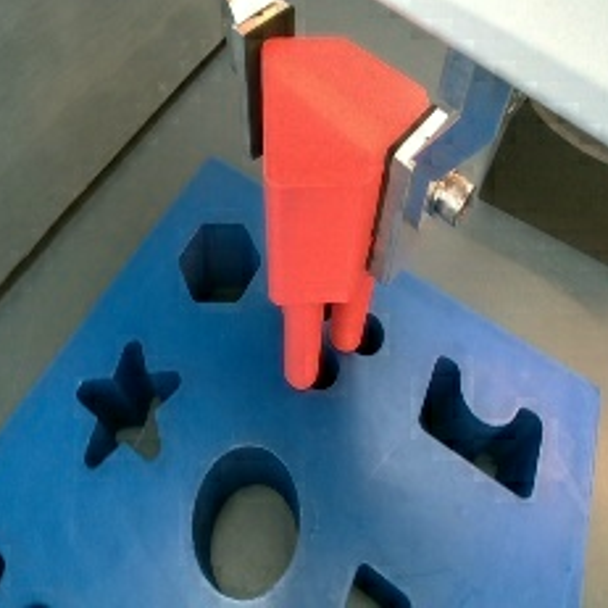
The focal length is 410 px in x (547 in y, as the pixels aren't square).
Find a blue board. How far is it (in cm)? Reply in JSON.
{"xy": [448, 464], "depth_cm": 17.4}
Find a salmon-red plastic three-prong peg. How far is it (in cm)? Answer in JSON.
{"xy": [335, 114], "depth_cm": 12.2}
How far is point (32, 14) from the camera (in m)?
0.27
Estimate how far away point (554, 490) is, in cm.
17.1
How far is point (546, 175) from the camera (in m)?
0.27
